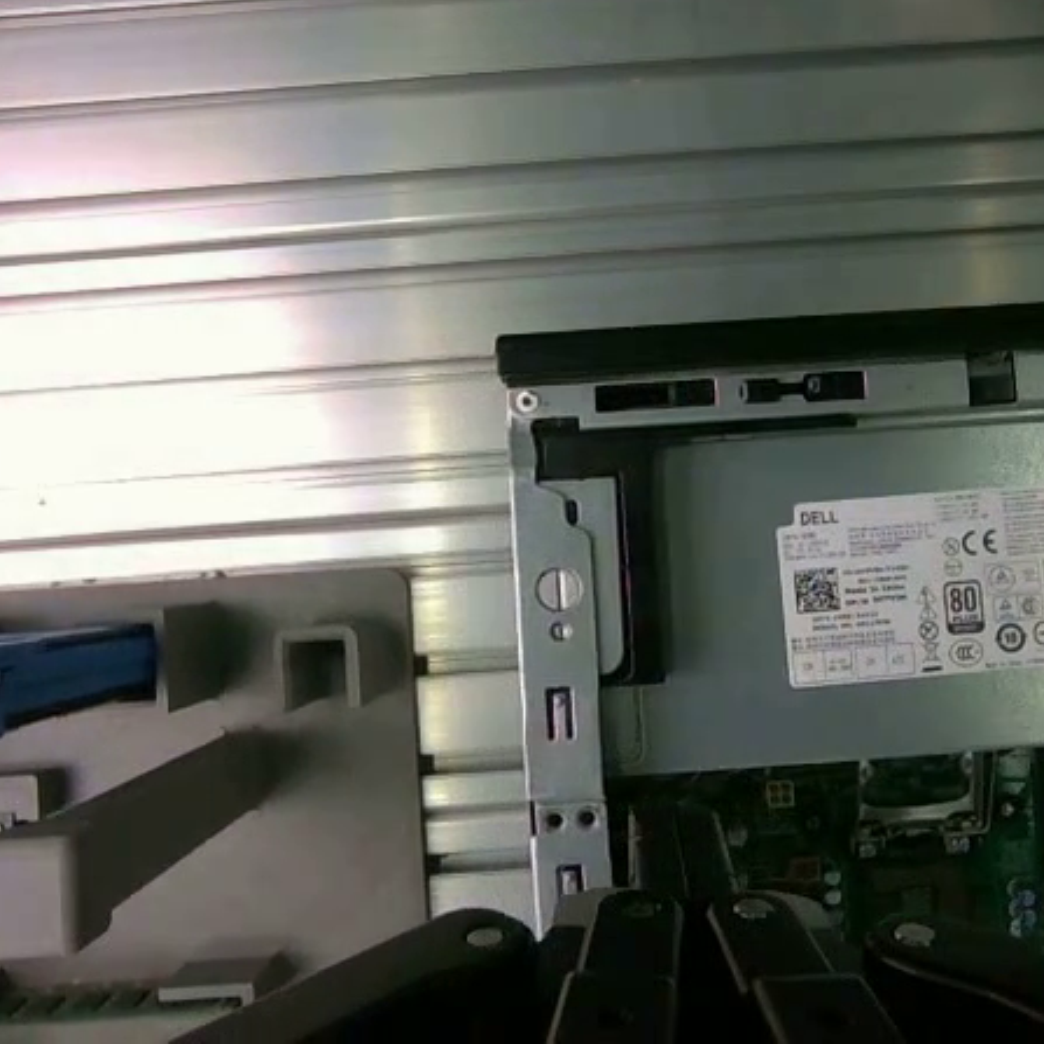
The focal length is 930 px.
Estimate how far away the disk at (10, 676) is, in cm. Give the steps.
True size ≈ 2.6 cm
Endpoints: (4, 634), (17, 724)
Apparent size = √((17 − 4)² + (724 − 634)²) = 91 px
Depth = focal length × true size / apparent size = 930 × 2.6 / 91 = 26.6 cm
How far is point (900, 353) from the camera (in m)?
0.207
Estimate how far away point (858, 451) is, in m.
0.216
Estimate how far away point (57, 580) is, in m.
0.375
